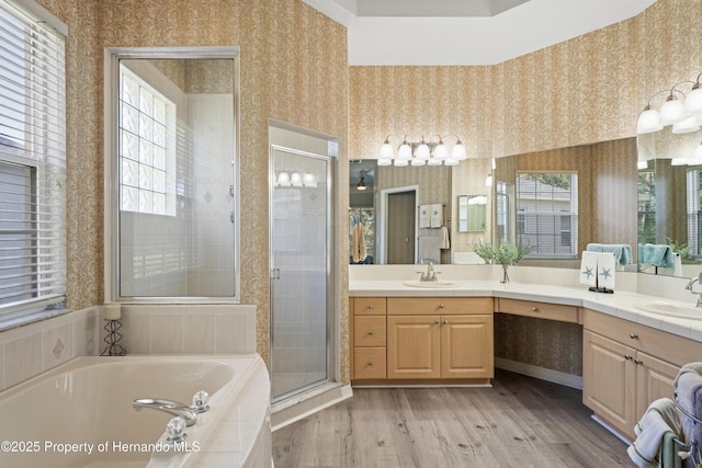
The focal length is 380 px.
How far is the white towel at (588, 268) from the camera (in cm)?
291.4
